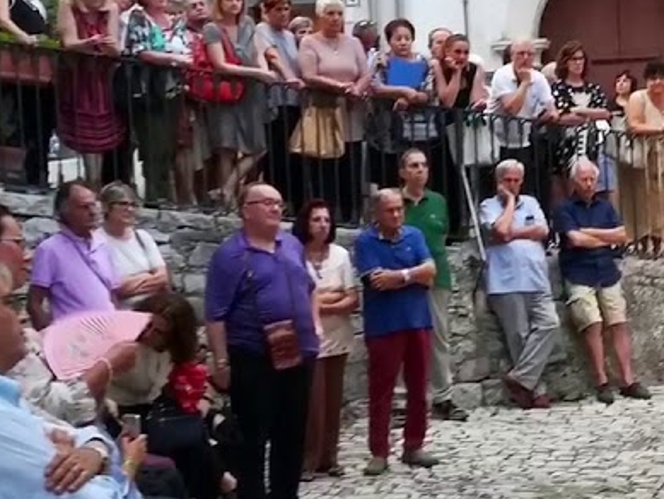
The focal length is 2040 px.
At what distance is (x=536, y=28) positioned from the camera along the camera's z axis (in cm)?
2586

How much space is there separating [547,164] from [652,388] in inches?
85.8

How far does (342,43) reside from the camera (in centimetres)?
1629

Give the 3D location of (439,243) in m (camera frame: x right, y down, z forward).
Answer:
(0.79, -0.04, 15.01)

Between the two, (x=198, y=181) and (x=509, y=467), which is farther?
(x=198, y=181)

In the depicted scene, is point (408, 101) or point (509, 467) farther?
point (408, 101)

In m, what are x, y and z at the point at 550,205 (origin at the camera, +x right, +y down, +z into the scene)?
(1.84, -0.37, 17.08)

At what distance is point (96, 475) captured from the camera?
5026mm

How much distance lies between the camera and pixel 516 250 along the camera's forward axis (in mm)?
15808

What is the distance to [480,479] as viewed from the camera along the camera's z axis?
12.6m

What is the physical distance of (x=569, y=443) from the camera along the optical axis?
13.9 m

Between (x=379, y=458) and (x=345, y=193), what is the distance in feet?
12.9

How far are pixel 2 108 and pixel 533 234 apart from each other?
4226mm

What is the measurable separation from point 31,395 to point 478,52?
19.1 metres

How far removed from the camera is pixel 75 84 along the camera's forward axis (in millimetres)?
14304

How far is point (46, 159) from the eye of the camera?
14363 millimetres

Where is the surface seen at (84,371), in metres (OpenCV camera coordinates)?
(-0.93, 0.46, 7.83)

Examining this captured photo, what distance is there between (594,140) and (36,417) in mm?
13502

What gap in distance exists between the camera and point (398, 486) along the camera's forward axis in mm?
12522

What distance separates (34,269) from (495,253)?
5.80m
